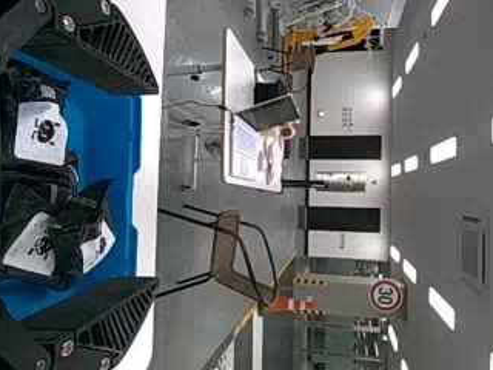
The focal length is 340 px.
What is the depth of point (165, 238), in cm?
220.3
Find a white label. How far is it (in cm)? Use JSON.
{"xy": [42, 134], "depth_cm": 34.8}
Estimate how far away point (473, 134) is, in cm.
414.0
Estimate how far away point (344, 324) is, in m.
10.205
